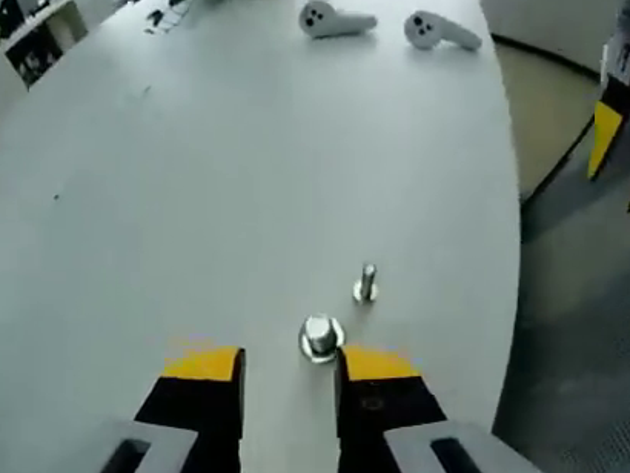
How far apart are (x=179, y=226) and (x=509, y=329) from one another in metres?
0.34

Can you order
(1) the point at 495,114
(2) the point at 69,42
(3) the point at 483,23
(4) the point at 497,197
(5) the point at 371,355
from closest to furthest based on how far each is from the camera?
1. (5) the point at 371,355
2. (4) the point at 497,197
3. (1) the point at 495,114
4. (3) the point at 483,23
5. (2) the point at 69,42

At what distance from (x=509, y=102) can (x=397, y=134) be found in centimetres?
152.9

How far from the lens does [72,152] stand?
41.9cm

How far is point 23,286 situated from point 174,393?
0.42 metres

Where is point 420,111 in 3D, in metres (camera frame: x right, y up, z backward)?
(0.137, 0.155, -0.377)

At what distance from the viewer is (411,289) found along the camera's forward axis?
0.906 ft

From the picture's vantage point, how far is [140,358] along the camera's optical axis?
0.858 ft

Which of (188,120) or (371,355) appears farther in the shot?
(188,120)

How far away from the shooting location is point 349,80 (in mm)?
419

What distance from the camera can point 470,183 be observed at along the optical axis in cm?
32.1

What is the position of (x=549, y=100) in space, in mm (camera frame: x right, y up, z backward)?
(1388, 726, -1399)

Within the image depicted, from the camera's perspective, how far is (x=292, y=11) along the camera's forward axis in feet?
1.85

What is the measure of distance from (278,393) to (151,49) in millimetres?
703

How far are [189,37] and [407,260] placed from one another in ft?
2.05

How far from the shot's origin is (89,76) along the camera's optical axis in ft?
1.82

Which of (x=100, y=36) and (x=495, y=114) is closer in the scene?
(x=495, y=114)

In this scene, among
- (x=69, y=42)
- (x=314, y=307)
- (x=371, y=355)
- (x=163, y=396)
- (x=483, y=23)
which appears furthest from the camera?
(x=69, y=42)

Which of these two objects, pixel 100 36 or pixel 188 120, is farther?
pixel 100 36

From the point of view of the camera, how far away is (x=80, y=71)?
58.6 cm

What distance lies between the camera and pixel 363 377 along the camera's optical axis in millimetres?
87

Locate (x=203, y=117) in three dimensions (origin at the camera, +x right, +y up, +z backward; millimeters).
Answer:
(-154, 164, -411)

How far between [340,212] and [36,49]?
3.91 m
